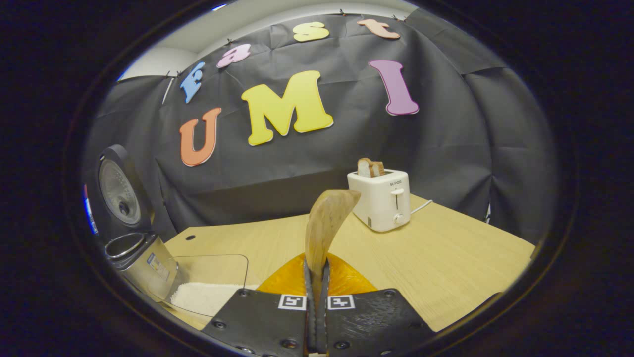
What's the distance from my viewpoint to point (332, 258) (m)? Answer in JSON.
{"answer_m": 0.128}
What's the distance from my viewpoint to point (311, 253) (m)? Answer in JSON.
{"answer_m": 0.108}
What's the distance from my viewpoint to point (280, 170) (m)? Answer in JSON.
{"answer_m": 0.597}
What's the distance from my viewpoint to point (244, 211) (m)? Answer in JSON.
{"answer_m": 0.683}
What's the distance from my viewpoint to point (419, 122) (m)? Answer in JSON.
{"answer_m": 0.478}
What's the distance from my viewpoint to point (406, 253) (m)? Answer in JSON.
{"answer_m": 0.284}
